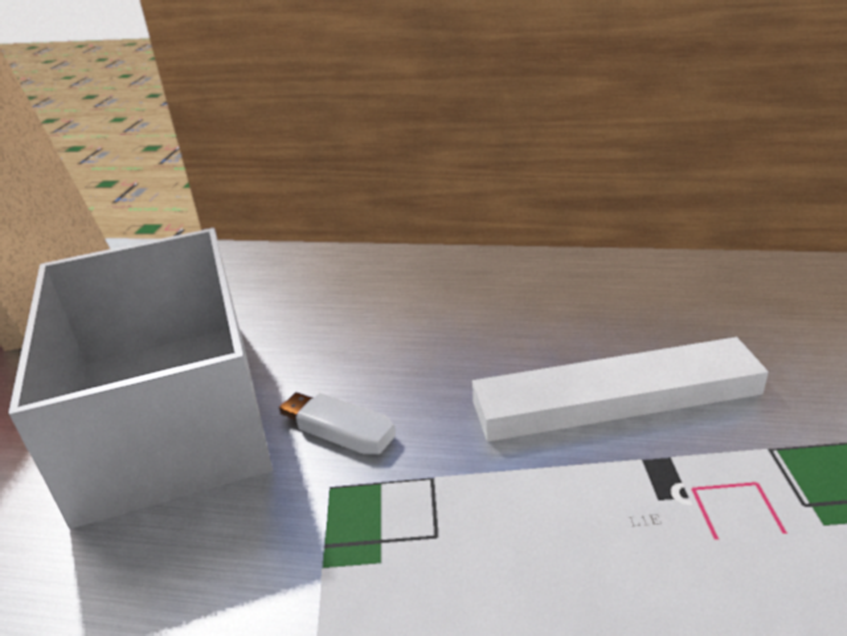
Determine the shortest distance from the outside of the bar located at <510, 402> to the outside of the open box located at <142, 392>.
8.6 centimeters
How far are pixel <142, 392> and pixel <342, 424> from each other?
7.9 centimeters
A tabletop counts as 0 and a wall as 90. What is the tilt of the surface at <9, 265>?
80 degrees
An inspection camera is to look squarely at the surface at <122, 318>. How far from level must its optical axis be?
0 degrees
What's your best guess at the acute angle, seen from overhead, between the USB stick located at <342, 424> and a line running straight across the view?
31 degrees
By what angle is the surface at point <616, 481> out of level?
0 degrees
